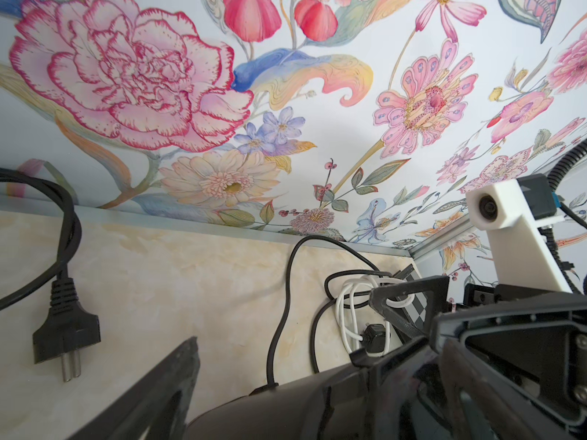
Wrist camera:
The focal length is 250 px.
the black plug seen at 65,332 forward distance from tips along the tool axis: 0.07 metres
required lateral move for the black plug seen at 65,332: left
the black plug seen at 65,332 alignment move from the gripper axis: left: 0.19 metres, then down: 0.07 metres
